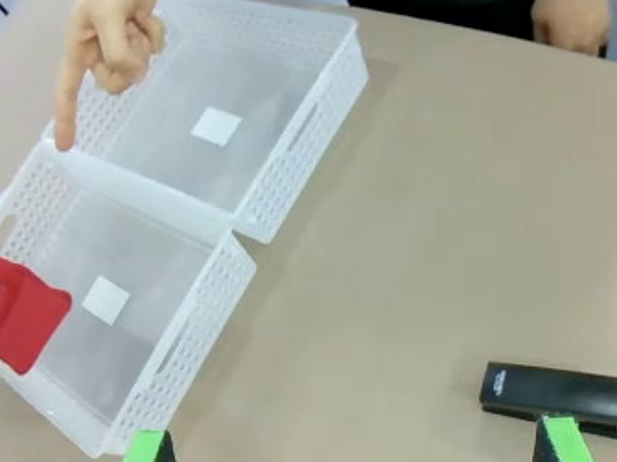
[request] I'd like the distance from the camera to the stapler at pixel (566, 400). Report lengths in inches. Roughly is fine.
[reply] The camera is 15 inches from the stapler at pixel (566, 400).
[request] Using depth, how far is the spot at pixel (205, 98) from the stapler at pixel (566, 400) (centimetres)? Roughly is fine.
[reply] It's about 49 centimetres.
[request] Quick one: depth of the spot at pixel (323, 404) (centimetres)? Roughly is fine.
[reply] The camera is 51 centimetres from the spot at pixel (323, 404).
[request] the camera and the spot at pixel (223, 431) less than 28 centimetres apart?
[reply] no
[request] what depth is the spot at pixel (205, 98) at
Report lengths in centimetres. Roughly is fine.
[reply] Somewhere near 70 centimetres.
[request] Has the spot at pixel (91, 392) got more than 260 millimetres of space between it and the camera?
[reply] yes
